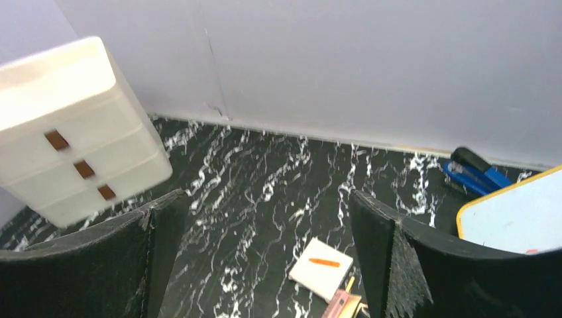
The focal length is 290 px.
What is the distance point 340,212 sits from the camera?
55.2 cm

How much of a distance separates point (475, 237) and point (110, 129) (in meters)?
0.656

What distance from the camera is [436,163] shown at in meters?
0.600

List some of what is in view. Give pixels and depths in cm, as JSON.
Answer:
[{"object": "blue stapler", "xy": [472, 171], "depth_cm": 53.3}, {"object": "drawer box", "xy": [73, 126], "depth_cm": 50.2}, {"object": "palette", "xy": [323, 267], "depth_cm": 47.2}]

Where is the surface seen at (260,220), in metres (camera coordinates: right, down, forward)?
(-0.041, 0.115, 0.566)

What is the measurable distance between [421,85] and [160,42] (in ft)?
1.981

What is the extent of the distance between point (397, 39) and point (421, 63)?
0.209 feet

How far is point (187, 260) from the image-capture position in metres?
0.529

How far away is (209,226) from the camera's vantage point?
572 mm

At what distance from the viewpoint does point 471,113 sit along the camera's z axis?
553mm

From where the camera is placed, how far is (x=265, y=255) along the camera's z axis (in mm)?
514

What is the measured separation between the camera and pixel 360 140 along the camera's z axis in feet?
2.211

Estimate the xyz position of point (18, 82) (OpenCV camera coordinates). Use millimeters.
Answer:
(-521, -158, 564)

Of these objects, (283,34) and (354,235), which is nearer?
(354,235)

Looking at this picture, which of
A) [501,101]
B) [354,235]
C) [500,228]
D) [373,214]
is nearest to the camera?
[373,214]

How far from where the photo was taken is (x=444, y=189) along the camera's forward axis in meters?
0.556

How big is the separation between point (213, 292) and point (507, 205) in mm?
482

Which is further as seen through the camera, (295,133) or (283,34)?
(295,133)
